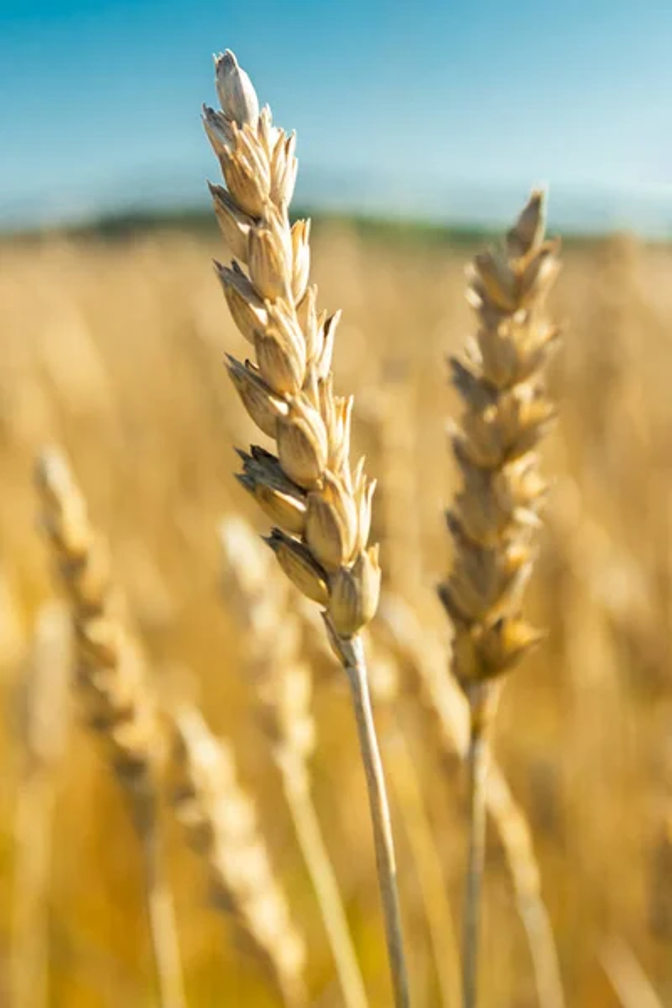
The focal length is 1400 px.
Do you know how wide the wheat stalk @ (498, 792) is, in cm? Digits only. 1.0
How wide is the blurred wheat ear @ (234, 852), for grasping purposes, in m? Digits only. 0.012
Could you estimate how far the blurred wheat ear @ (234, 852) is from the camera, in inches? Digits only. 11.1
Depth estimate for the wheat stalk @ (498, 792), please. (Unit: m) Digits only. 0.293
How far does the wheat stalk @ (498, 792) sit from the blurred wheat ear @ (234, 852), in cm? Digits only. 5.6
